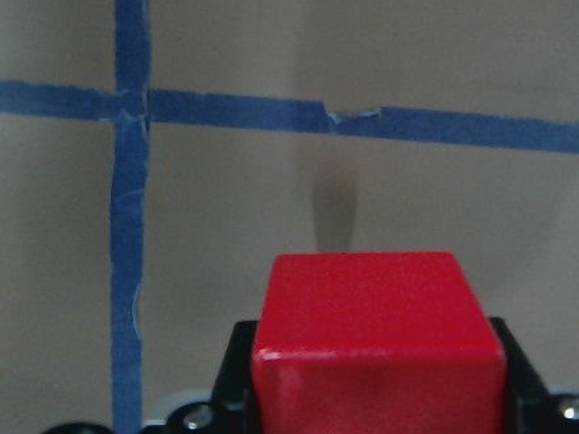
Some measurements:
1. In a straight line, how far is the red block from the fingertips? Reply in plain English.
Something like 3.4cm.
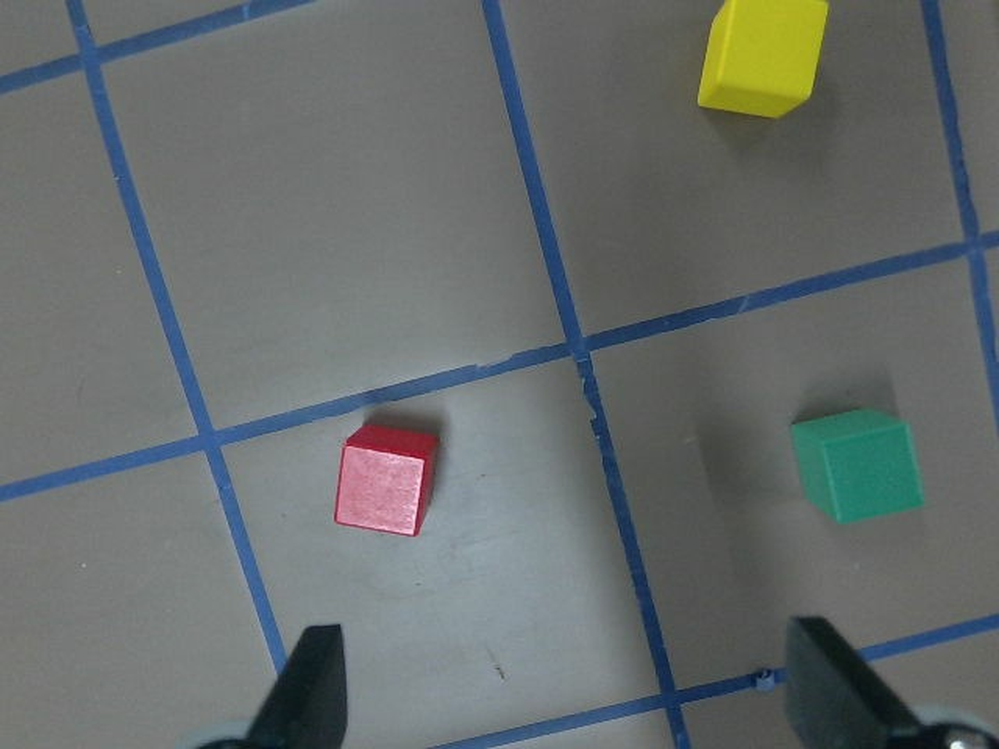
2. In a straight line, how far is the green block near x=859, y=468 from the fingertips? Reply in plain English.
Something like 29.3cm.
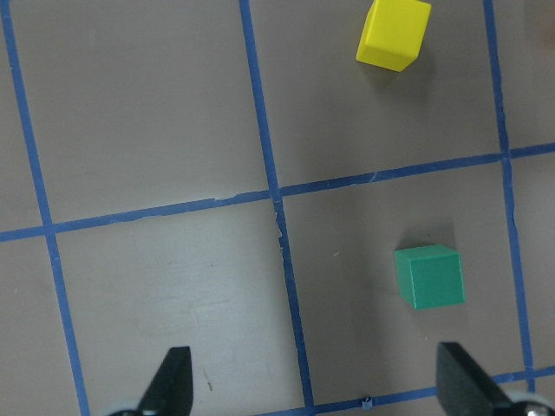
3. In a straight line, how far is the yellow block near x=395, y=23 from the fingertips? Reply in plain English.
Something like 30.9cm.
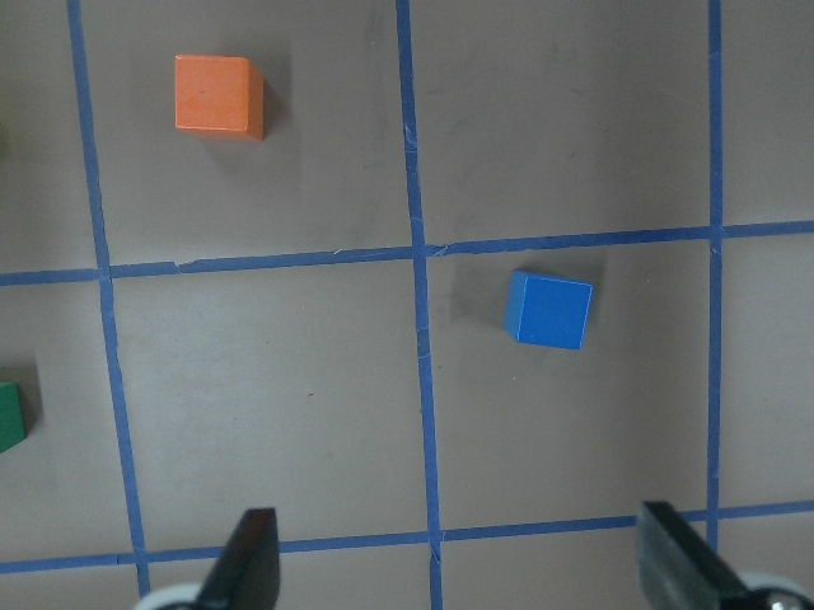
4. In a straight line, how far is the green block from the fingertips? Reply in plain English.
Something like 43.6cm.
